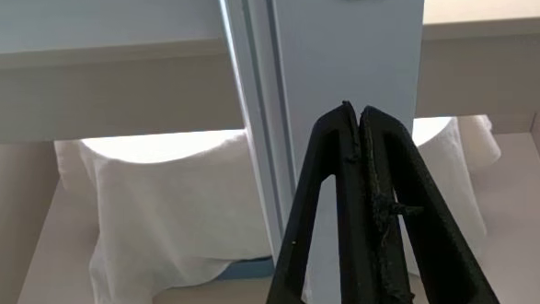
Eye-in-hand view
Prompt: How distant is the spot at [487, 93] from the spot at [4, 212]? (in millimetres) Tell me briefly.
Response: ~694 mm

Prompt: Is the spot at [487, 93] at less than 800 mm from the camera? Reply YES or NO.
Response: YES

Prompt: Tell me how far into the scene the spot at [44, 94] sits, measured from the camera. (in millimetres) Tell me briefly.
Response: About 486 mm from the camera.

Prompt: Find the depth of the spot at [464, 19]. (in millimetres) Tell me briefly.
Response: Its depth is about 430 mm.

